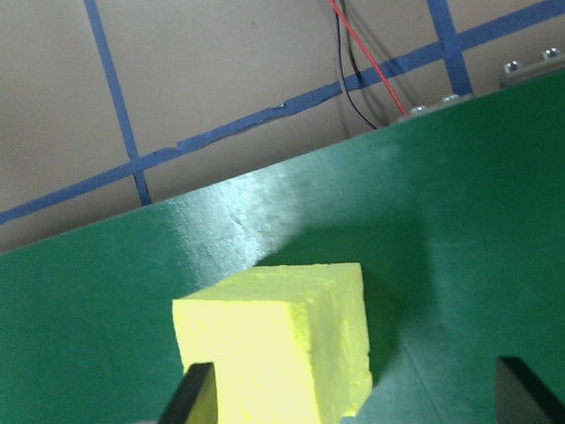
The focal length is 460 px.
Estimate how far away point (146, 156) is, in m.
0.339
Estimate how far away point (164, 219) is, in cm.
24.8
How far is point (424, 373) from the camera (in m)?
0.204
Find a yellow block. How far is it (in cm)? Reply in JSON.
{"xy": [282, 330], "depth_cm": 16.5}
